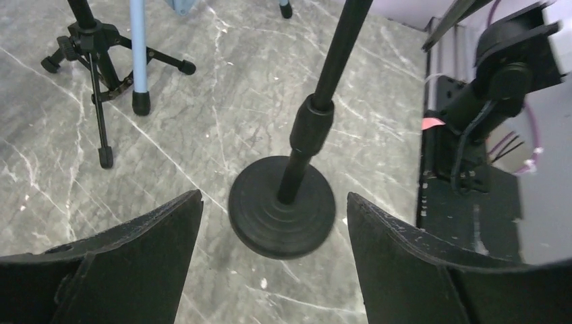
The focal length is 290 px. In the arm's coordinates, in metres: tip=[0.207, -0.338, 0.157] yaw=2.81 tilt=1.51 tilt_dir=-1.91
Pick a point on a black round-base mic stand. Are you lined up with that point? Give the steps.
Black round-base mic stand: at (280, 199)
Spot straight below the gripper: (256, 273)
Error right in the image: about 0.017 m
Error up in the image: about 0.064 m
Image right, in the arm's axes = (cos(yaw), sin(yaw)) = (cos(2.81), sin(2.81)) = (-0.946, 0.326)
Image up, in the arm's axes = (-sin(yaw), cos(yaw)) = (-0.326, -0.946)
Move = error right * image right + error up * image up = 0.017 * (-0.946, 0.326) + 0.064 * (-0.326, -0.946) = (-0.037, -0.055) m
Goal = tip + move = (0.207, -0.338) + (-0.037, -0.055) = (0.170, -0.393) m
Length of the move = sqrt((-0.037)^2 + (-0.055)^2) = 0.066 m
Lined up (within 0.02 m)? 0.066 >= 0.02, so no
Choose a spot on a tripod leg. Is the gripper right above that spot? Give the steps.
Tripod leg: at (106, 153)
Spot straight below the gripper: (256, 273)
Error right in the image: about -0.156 m
Error up in the image: about 0.099 m
Image right, in the arm's axes = (cos(yaw), sin(yaw)) = (cos(2.81), sin(2.81)) = (-0.946, 0.326)
Image up, in the arm's axes = (-sin(yaw), cos(yaw)) = (-0.326, -0.946)
Move = error right * image right + error up * image up = -0.156 * (-0.946, 0.326) + 0.099 * (-0.326, -0.946) = (0.115, -0.145) m
Goal = tip + move = (0.207, -0.338) + (0.115, -0.145) = (0.322, -0.483) m
Length of the move = sqrt(0.115^2 + (-0.145)^2) = 0.185 m
Lined up (within 0.02 m)? 0.185 >= 0.02, so no
